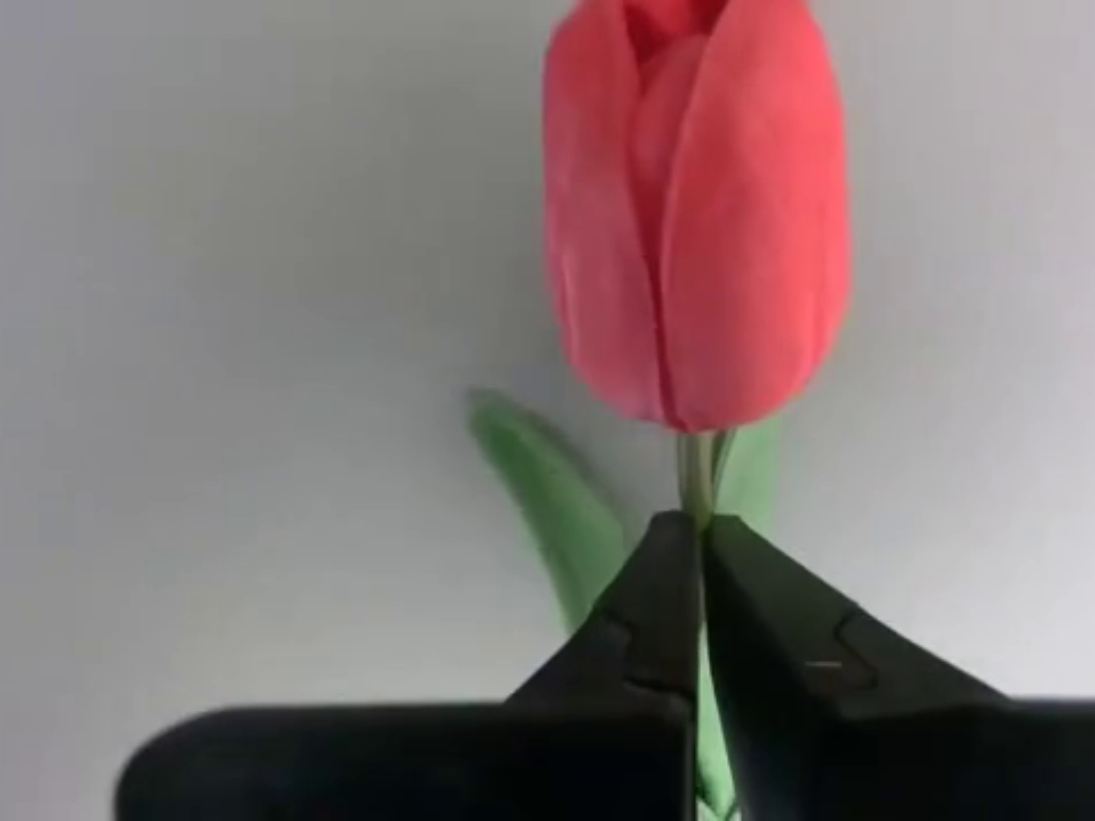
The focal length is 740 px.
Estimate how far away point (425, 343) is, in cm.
11.3
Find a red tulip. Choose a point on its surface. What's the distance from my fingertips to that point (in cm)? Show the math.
Where the fingertips would meet: pixel (698, 540), depth ≈ 10.9 cm
Red tulip: pixel (692, 217), depth ≈ 8.4 cm
Ahead = object depth - fingertip depth = 8.4 - 10.9 = -2.5 cm
Right of the fingertips ≈ -0.3 cm
Down from the fingertips ≈ -4.1 cm
Total distance = √(ahead² + right² + down²) = √((-2.5)² + (-0.3)² + (-4.1)²) = 4.8 cm
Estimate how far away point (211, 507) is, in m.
0.117
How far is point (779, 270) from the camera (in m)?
0.086
